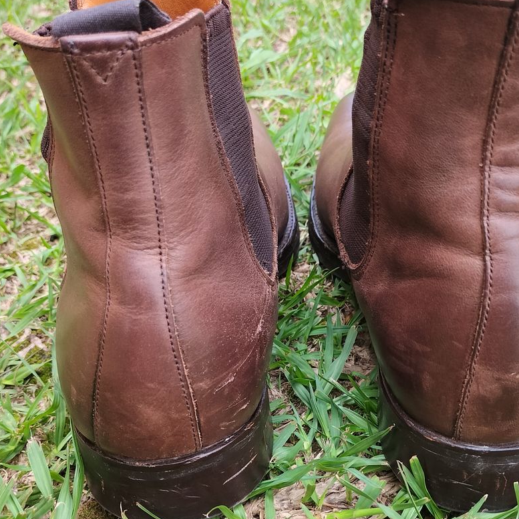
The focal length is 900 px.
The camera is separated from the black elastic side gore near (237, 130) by 33.4 cm.
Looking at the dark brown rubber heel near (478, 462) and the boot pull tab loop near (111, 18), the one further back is the dark brown rubber heel.
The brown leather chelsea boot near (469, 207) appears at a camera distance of 29.7 cm.
